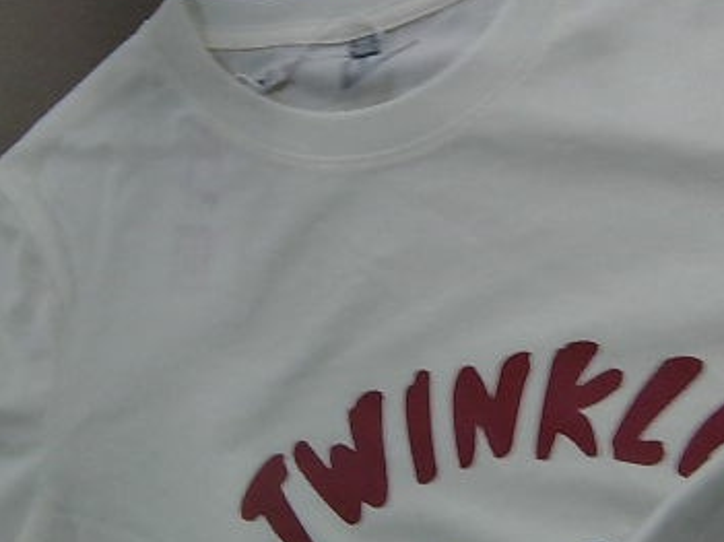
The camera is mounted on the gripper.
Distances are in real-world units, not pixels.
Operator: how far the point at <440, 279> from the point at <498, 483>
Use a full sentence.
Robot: distance from the point at <440, 279> to the point at <498, 483> is roughly 87 mm
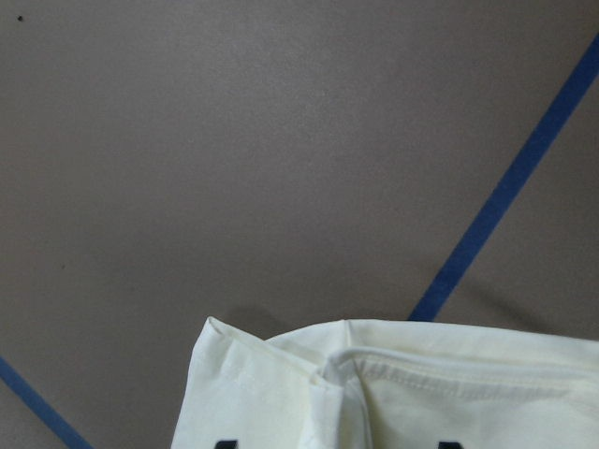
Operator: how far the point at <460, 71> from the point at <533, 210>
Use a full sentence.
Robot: distance from the point at <460, 71> to the point at <533, 210> is roughly 77 mm
